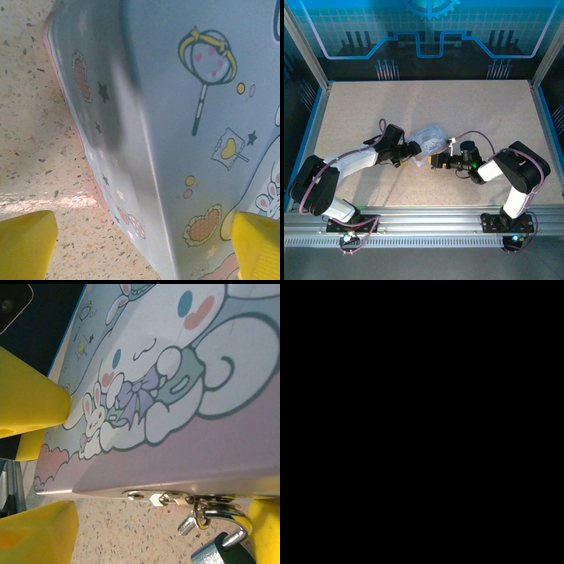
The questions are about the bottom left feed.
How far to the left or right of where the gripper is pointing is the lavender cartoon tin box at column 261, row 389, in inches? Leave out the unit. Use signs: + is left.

-0.6

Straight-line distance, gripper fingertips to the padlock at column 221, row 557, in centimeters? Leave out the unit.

3.2

